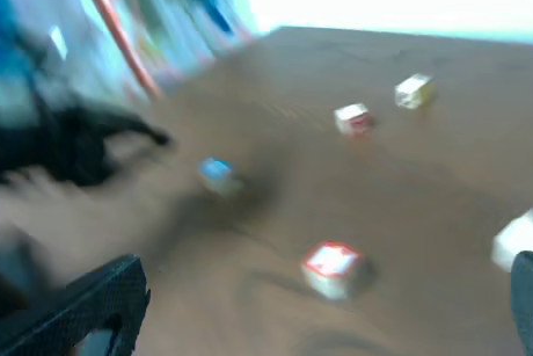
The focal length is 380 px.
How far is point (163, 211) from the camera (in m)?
0.52
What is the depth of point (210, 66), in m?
1.05
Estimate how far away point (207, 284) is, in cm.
38.5
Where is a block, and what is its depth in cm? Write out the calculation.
Pixel: (414, 91)
Edge pixels: (395, 91), (432, 91)
Span in pixels = 432 - 395 = 37 px
Real span ≈ 5.1 cm
Distance from the camera = focal length × real span / span in pixels = 380 × 5.1 / 37 = 52.4 cm
